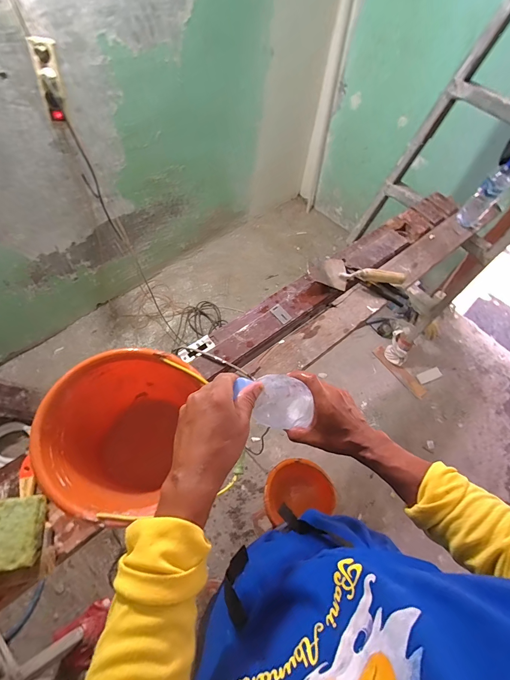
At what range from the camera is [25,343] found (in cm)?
148.7

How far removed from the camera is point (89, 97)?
992 millimetres

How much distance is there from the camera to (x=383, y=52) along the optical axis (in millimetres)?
1340

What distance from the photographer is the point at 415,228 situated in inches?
42.25

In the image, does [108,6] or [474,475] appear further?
[474,475]

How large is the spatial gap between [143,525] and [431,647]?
23.4 centimetres

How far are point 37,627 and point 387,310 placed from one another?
1.981 meters

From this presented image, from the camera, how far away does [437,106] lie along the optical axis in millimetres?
1086

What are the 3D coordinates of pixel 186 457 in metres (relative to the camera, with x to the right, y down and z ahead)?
(-0.070, 0.120, 0.327)

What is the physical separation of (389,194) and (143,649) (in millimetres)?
1462

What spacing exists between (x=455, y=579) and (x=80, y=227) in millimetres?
1491

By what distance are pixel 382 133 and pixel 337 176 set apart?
354 millimetres

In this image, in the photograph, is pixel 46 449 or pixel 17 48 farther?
pixel 17 48

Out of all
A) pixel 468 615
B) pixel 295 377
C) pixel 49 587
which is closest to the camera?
pixel 468 615

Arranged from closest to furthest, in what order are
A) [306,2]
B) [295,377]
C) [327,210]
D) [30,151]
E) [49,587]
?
[295,377]
[30,151]
[49,587]
[306,2]
[327,210]

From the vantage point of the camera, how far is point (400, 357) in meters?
1.579

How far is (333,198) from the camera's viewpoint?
1940 mm

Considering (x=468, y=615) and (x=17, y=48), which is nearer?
(x=468, y=615)

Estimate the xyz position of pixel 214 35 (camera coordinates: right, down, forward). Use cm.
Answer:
(-13.8, -104.6, 110.5)

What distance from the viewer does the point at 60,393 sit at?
0.536 meters

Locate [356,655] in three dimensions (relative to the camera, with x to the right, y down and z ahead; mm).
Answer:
(79, 247, 248)

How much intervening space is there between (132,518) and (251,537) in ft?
3.069

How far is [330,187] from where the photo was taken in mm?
1917
